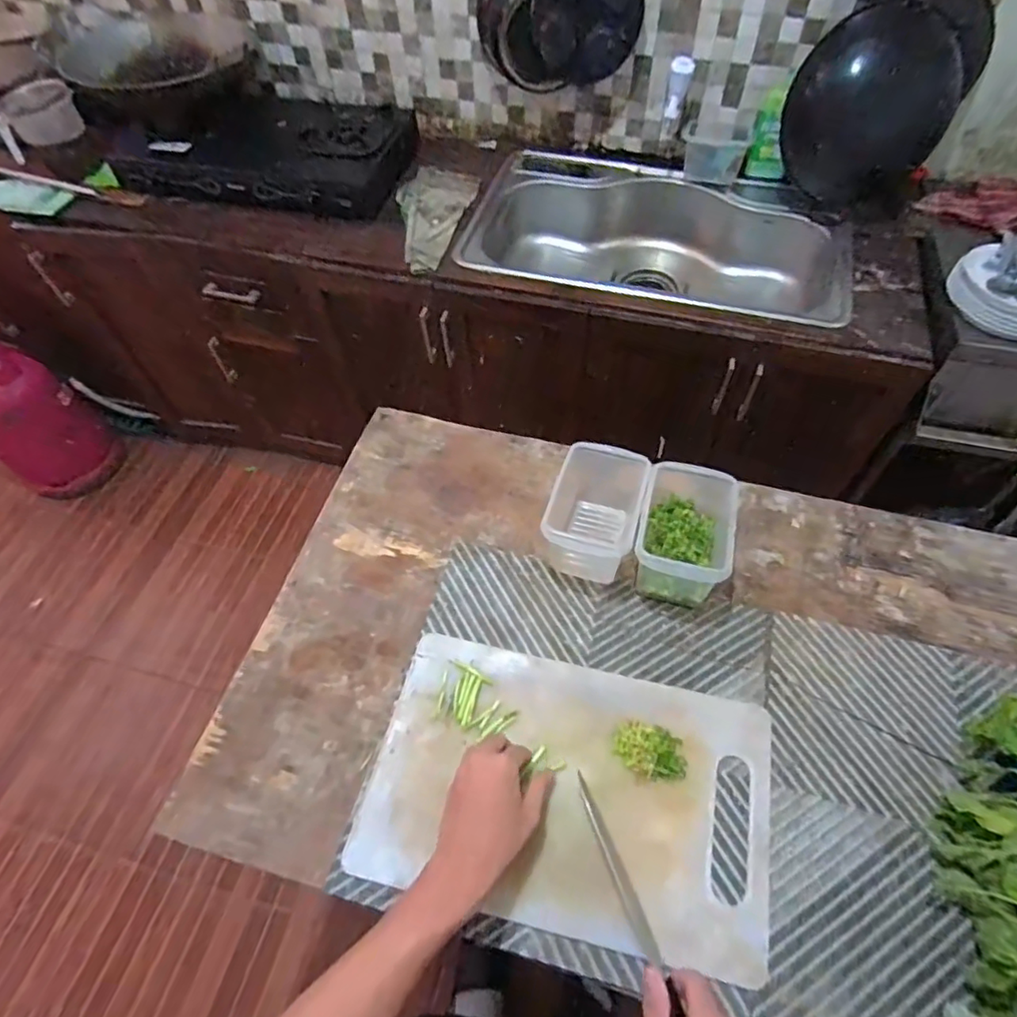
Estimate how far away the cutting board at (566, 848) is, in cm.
59.4
